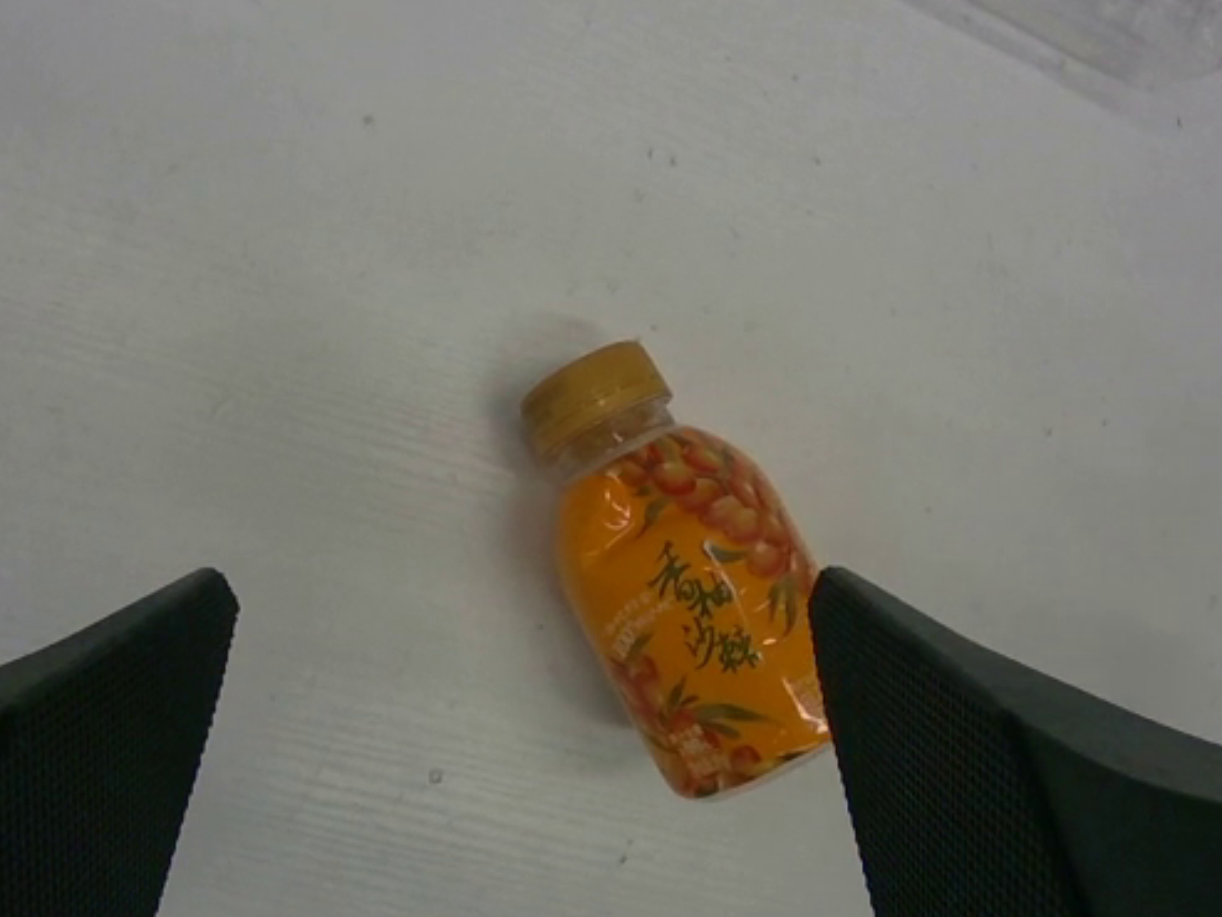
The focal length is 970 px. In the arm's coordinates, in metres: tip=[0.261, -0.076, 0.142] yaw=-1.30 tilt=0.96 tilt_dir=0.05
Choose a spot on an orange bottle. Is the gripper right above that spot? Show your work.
Orange bottle: pixel (685, 563)
Spot straight below the gripper: (388, 607)
Error right in the image ≈ 0.064 m
Error up in the image ≈ 0.012 m
Image right, in the arm's axes = (cos(yaw), sin(yaw)) = (cos(-1.30), sin(-1.30)) = (0.267, -0.964)
Image up, in the arm's axes = (-sin(yaw), cos(yaw)) = (0.964, 0.267)
Move = error right × image right + error up × image up = 0.064 × (0.267, -0.964) + 0.012 × (0.964, 0.267) = (0.029, -0.058) m
New position = tip + move = (0.261, -0.076) + (0.029, -0.058) = (0.290, -0.134) m
Distance to move = √(0.029² + (-0.058)²) = 0.065 m
Lined up (within 0.02 m)? 0.065 ≥ 0.02, so no
